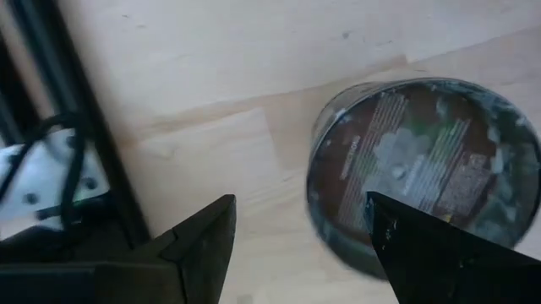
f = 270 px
- sideways offset of the grey jar candle at column 423, row 165 from fingertips: Right by 0.047 meters
